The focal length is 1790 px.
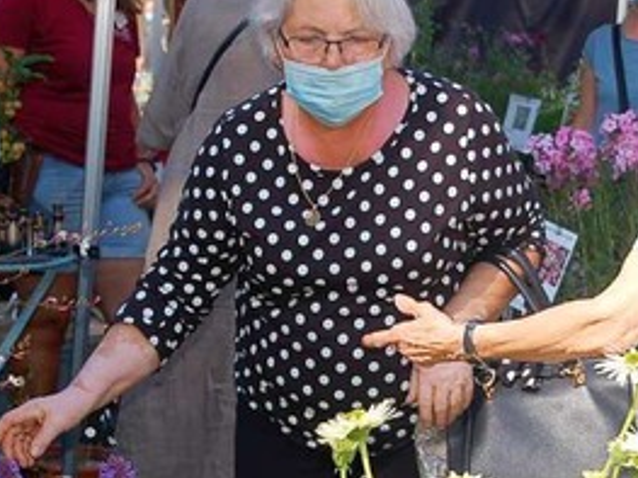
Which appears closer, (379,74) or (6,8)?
(379,74)

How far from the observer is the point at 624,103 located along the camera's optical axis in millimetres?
6013

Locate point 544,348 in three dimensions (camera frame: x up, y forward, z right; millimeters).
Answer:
(-149, 2446, 309)

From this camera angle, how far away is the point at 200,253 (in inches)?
120

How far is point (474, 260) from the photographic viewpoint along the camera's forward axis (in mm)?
3053

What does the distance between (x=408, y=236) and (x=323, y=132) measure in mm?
230

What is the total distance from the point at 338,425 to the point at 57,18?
3.42 metres

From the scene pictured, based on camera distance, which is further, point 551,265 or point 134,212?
point 134,212

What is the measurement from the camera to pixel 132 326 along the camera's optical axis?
9.75ft

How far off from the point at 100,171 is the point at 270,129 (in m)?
1.48

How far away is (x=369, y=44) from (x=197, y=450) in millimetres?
1718

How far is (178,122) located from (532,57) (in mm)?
9350

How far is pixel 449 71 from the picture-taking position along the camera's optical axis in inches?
407

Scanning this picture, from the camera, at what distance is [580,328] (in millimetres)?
2369

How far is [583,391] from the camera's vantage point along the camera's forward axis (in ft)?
9.34

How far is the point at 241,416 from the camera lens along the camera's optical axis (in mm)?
3169

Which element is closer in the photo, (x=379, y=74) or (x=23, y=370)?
(x=379, y=74)

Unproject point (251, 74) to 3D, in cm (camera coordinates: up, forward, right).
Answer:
(38, 421, -16)

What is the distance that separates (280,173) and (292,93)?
15 cm

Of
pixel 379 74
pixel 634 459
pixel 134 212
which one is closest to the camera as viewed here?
pixel 634 459

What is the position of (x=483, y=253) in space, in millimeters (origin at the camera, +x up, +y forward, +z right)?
(-24, 3048, 281)

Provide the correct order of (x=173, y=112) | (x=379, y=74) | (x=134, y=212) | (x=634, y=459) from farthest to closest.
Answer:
(x=134, y=212)
(x=173, y=112)
(x=379, y=74)
(x=634, y=459)

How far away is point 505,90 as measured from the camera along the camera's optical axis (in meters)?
9.79
